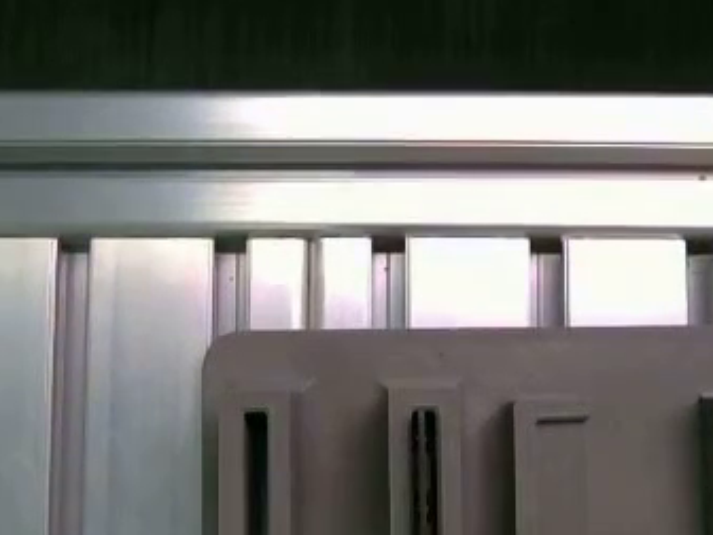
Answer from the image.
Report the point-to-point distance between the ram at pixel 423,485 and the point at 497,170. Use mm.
Between the ram at pixel 423,485 and the point at 497,170, the distance is 84 millimeters.
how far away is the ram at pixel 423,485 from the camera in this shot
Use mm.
Relative to the camera, the ram at pixel 423,485 sits at a depth of 174 millimeters.
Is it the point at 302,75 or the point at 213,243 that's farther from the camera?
For the point at 302,75 versus the point at 213,243, the deeper object is the point at 302,75.
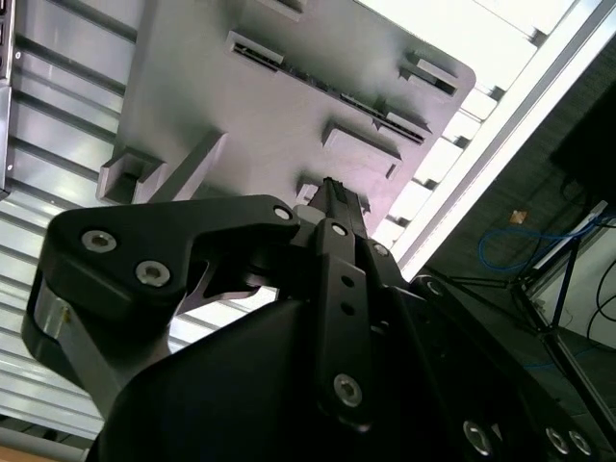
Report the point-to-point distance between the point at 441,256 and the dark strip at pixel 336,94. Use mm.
Between the point at 441,256 and the dark strip at pixel 336,94, the distance is 1158 millimeters.
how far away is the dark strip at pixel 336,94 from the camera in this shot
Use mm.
Relative to the camera, the dark strip at pixel 336,94 sits at a depth of 256 millimeters.
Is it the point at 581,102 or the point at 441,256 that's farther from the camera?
For the point at 581,102 versus the point at 441,256, the deeper object is the point at 441,256.
